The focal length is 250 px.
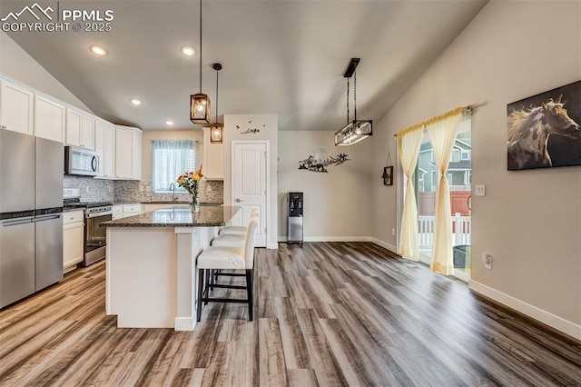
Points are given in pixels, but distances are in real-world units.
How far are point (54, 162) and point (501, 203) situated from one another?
5.06m

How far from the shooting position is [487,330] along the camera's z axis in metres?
2.07

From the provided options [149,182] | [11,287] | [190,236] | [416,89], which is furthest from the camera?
[149,182]

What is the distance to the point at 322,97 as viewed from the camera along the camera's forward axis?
4387 millimetres

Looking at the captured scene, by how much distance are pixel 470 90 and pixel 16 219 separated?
17.0 ft

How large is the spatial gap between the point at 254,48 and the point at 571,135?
11.0 ft

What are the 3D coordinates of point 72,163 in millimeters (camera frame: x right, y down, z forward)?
(-3311, -461, 3754)

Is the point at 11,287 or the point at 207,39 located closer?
the point at 11,287

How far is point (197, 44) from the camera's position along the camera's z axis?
3211mm

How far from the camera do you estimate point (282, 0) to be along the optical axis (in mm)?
2629

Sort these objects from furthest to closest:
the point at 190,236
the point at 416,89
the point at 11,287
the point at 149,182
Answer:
the point at 149,182, the point at 416,89, the point at 11,287, the point at 190,236

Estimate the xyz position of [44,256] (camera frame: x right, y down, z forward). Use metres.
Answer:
(-2.80, 0.72, 2.81)

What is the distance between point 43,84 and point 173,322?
410 cm

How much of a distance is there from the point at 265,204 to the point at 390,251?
2590 millimetres

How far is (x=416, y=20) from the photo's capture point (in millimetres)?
2832

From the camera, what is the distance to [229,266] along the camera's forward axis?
7.09 ft

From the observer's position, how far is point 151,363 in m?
1.66

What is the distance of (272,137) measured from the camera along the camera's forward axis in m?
4.95

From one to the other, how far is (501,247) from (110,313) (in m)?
3.83

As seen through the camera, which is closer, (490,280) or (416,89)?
(490,280)

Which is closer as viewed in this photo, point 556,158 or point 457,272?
point 556,158

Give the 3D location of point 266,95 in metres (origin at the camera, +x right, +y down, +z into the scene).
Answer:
(-0.42, -1.70, 4.32)

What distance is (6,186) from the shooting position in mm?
2420
